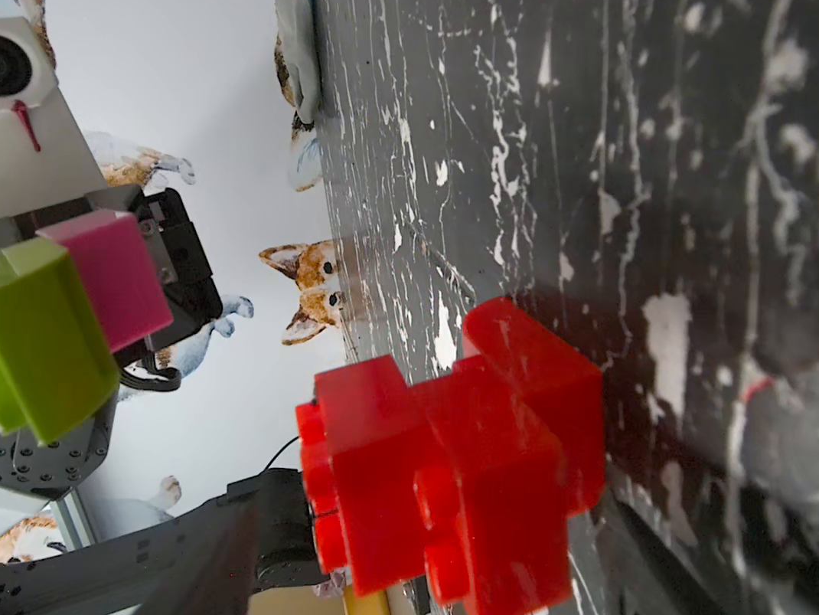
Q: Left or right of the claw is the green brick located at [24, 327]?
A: left
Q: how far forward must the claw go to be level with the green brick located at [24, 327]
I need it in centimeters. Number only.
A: 3.2
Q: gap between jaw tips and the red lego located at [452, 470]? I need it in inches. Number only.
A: 0.6
